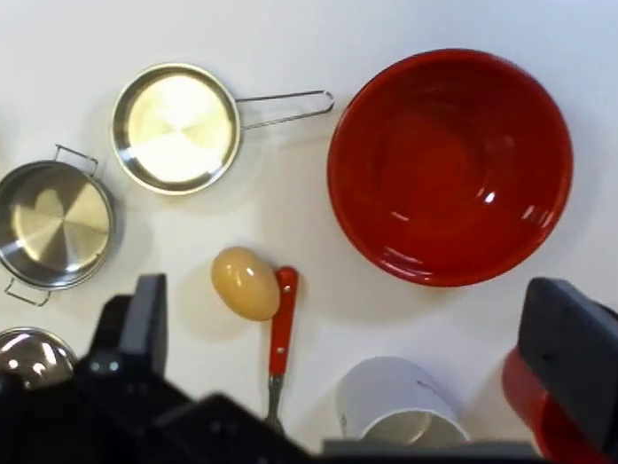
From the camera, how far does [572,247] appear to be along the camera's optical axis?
1.722 ft

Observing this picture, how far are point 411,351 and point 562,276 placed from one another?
0.415ft

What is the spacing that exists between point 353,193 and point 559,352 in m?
0.33

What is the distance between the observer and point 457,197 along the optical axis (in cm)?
50.5

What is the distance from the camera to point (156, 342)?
127 mm

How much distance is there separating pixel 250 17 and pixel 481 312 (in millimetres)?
290

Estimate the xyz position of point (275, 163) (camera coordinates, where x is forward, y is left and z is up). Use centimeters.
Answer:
(51.0, 2.7, 5.4)

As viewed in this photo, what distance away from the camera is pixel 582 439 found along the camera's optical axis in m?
0.46

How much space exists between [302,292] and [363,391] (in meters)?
0.09

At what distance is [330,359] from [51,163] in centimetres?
26.7

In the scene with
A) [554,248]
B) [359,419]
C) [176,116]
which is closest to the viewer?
[359,419]

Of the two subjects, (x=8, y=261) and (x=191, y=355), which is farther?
(x=191, y=355)

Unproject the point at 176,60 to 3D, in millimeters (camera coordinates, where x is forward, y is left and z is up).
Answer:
(499, 104, 134)

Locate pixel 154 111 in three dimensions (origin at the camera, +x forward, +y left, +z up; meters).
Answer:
(0.488, 0.118, 0.093)

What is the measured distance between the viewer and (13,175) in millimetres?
469

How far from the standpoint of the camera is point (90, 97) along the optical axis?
0.50m

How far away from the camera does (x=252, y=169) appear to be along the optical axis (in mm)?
510

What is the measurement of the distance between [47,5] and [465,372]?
44.0 cm

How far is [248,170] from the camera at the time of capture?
510 mm

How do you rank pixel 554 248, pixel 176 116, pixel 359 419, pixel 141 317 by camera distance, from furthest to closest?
pixel 554 248, pixel 176 116, pixel 359 419, pixel 141 317

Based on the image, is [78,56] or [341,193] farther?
[78,56]

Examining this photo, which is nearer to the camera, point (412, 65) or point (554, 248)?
point (412, 65)

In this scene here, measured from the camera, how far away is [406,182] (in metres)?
0.50
